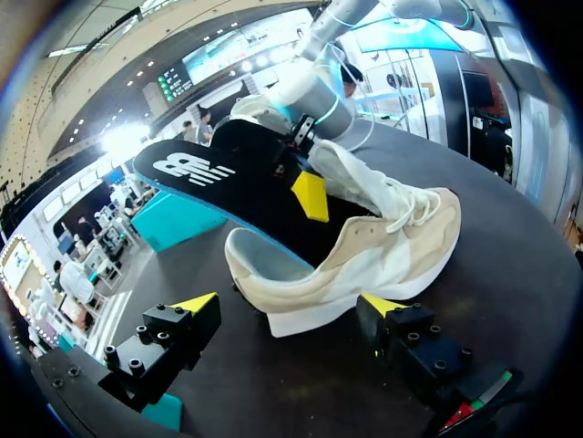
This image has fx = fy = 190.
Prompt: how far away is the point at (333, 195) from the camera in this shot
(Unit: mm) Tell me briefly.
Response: The estimated depth of the point at (333, 195) from the camera is 188 mm.

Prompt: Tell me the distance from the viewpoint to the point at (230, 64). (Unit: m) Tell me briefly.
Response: In camera coordinates, the point at (230, 64) has a depth of 4.338 m.

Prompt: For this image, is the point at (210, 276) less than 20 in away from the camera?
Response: Yes.

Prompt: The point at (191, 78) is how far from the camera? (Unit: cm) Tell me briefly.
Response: Measured from the camera, the point at (191, 78) is 431.4 cm away.

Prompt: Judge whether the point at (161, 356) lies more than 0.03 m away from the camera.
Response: Yes.

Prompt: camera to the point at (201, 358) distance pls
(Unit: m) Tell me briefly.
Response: From the viewpoint of this photo, the point at (201, 358) is 0.195 m away.

